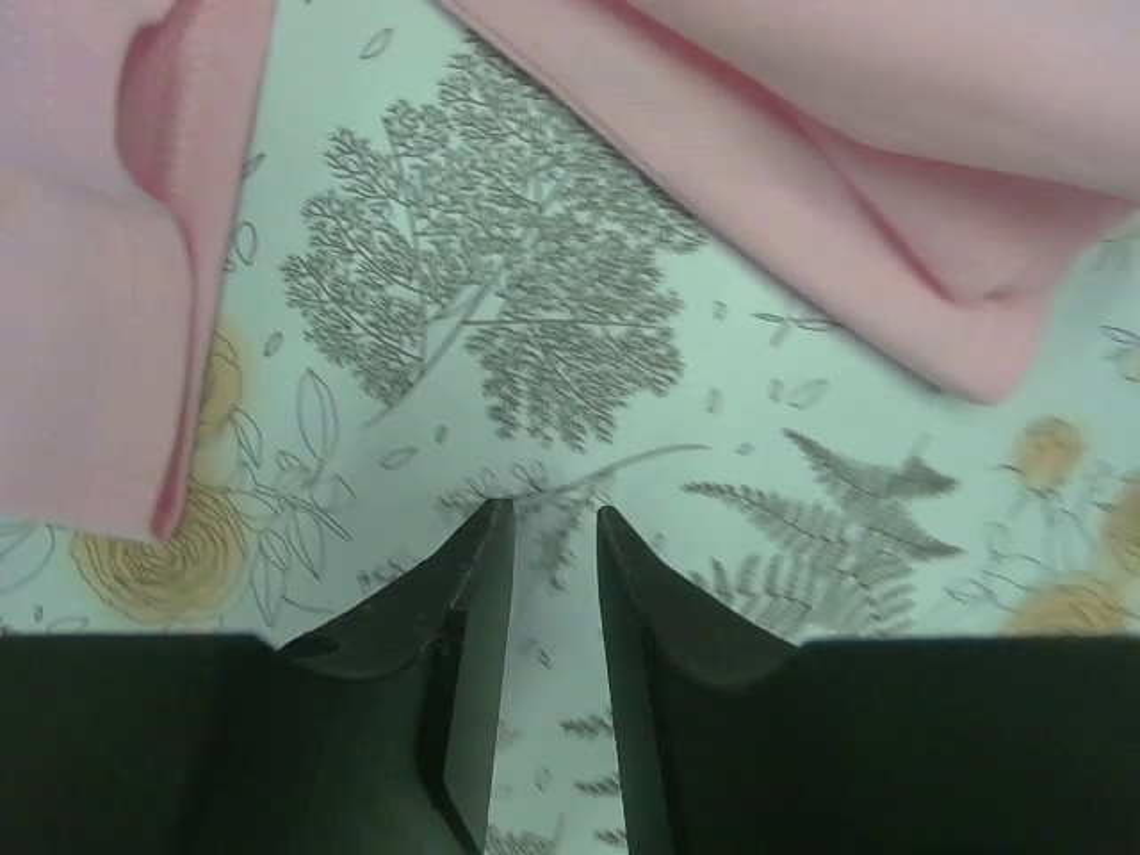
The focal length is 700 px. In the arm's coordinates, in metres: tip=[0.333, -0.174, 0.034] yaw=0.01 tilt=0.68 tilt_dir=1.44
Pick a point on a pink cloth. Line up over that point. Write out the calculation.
Pink cloth: at (129, 97)
Going straight down, the gripper lands at: (542, 493)
Gap right in the image ≈ -0.084 m
Gap up in the image ≈ 0.086 m
Image right, in the arm's axes = (cos(yaw), sin(yaw)) = (cos(0.01), sin(0.01)) = (1.000, 0.010)
Image up, in the arm's axes = (-sin(yaw), cos(yaw)) = (-0.010, 1.000)
Move = gap right × image right + gap up × image up = -0.084 × (1.000, 0.010) + 0.086 × (-0.010, 1.000) = (-0.085, 0.085) m
New position = tip + move = (0.333, -0.174) + (-0.085, 0.085) = (0.248, -0.089) m
Length of the move = √((-0.085)² + 0.085²) = 0.120 m
Lined up before moving (within 0.02 m)? 0.120 ≥ 0.02, so no
